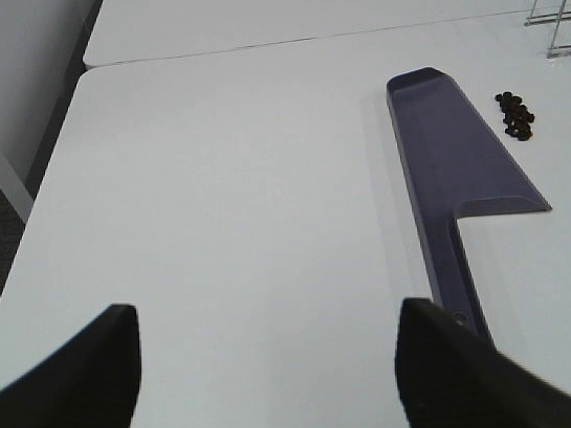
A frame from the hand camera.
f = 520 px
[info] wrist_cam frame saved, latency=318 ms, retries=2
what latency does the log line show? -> 318 ms
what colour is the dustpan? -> dark navy blue
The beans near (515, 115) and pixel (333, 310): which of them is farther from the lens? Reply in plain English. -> The beans near (515, 115) is the farther one.
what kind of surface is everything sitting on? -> it's all on a plain white tabletop.
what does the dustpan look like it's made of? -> plastic
